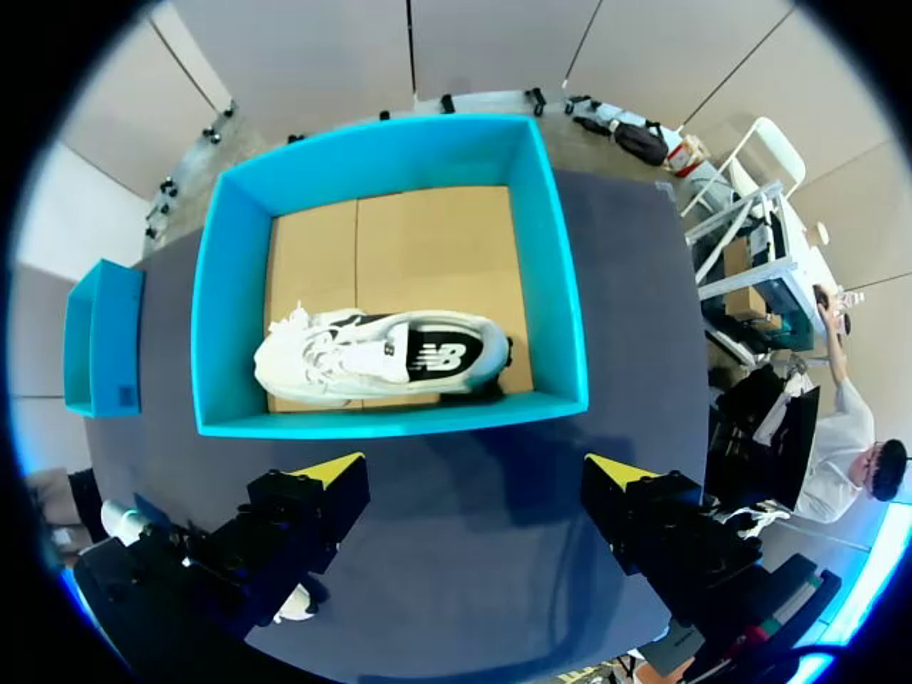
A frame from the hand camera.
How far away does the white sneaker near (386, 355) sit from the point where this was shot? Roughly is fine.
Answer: 10in
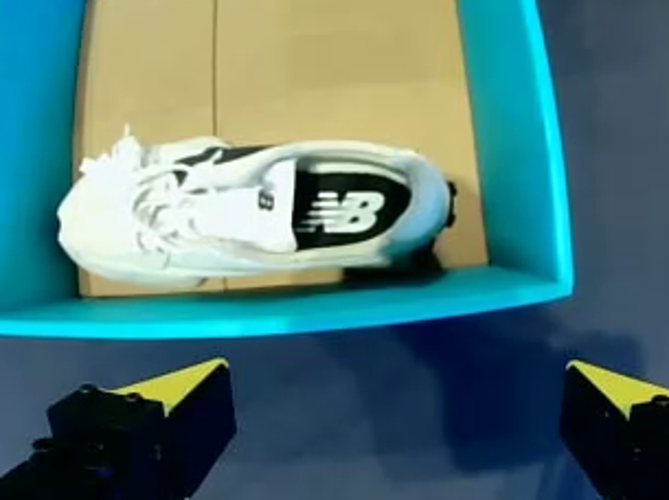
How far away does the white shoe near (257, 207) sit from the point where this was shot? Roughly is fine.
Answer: 10in
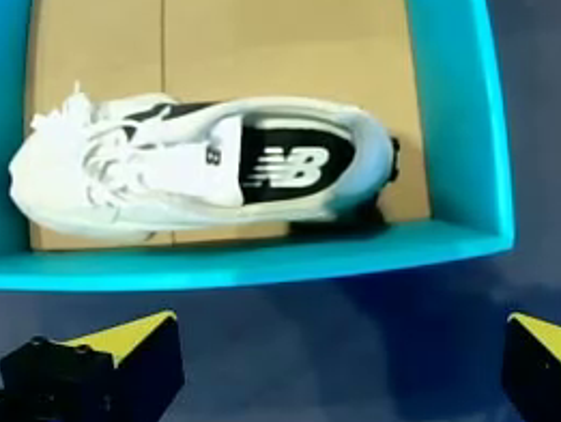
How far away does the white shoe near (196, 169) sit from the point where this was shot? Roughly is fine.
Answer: 10in
